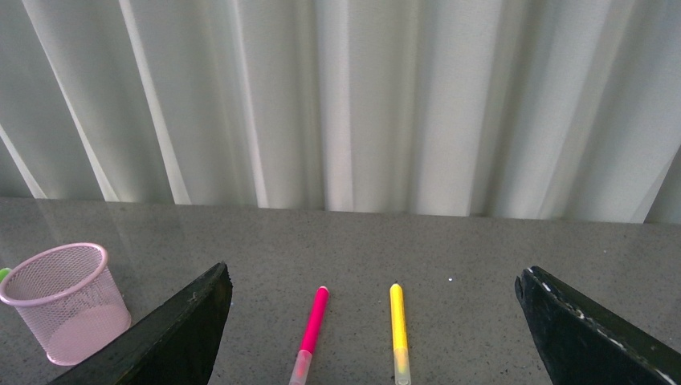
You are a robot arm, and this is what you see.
Prompt: How far into the scene is pixel (458,241), counting from the camera?
Response: Its depth is about 55.0 cm.

Prompt: How far into the scene is pixel (616,34), counting from the camera?
Response: Its depth is about 47.8 cm.

Prompt: How far into the scene is pixel (468,33), counting from the camera?
Response: Its depth is about 47.9 cm.

Prompt: How far into the scene is pixel (162,27), counting from the camera?
Response: Its depth is about 51.4 cm.

Prompt: How far into the scene is pixel (52,225), counting from the camera?
Response: Its depth is about 62.5 cm.

Prompt: How far into the scene is pixel (249,213), counting from the camera?
Response: Its depth is about 64.1 cm.

Prompt: Quick one: depth of pixel (508,192)?
Response: Depth: 62.5 cm.

